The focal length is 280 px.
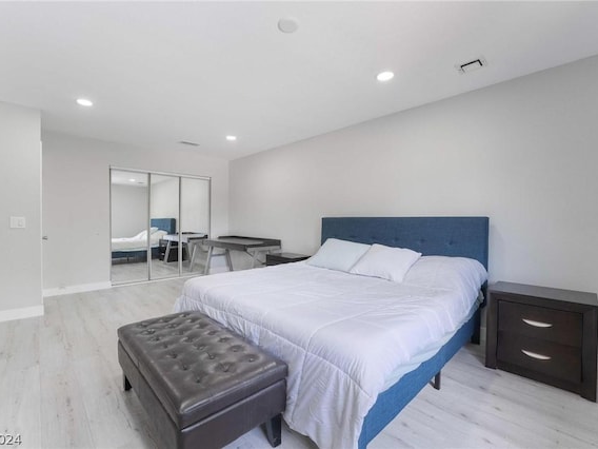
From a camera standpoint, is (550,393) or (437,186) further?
(437,186)

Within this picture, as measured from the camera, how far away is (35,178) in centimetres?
321

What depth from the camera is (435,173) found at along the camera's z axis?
304 centimetres

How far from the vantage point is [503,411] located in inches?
69.7

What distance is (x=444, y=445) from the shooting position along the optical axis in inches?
58.2

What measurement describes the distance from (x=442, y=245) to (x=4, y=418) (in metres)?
3.53

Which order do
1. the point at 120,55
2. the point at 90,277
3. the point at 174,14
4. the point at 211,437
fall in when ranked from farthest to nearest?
the point at 90,277
the point at 120,55
the point at 174,14
the point at 211,437

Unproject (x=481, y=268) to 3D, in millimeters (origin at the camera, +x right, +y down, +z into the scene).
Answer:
(1666, 399, 2593)

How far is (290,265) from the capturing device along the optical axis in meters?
3.35

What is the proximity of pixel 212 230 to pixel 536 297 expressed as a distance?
5285 mm

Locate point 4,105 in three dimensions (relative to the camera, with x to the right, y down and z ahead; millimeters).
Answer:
(-3278, -1318, 3032)

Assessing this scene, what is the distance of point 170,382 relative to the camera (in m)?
1.23

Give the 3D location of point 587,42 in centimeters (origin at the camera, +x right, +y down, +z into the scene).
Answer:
(208, -131, 207)

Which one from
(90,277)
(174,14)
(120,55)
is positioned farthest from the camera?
(90,277)

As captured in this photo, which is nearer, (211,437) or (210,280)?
(211,437)

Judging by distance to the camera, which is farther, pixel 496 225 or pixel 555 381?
pixel 496 225

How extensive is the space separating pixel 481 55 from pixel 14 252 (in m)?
5.04

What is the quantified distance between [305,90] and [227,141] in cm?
222

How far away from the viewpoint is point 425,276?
8.03ft

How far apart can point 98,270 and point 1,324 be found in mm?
1577

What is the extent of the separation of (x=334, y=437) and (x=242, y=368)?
512 mm

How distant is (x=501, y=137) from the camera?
2.64m

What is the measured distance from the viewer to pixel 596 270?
7.26 feet
